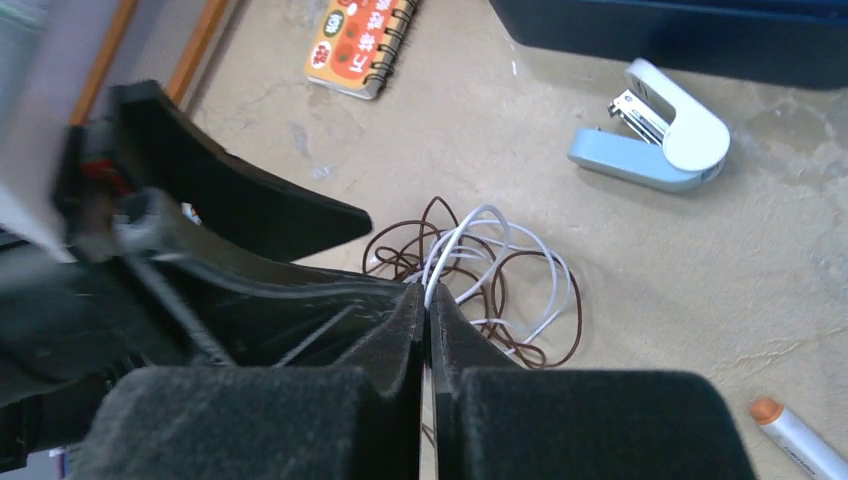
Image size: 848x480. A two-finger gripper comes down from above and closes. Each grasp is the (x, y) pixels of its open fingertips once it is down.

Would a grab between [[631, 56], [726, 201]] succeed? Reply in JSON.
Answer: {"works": false, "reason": "blocked"}

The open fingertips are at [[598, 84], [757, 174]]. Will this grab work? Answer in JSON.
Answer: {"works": true}

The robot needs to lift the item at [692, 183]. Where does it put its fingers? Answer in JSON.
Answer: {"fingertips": [[605, 84], [706, 201]]}

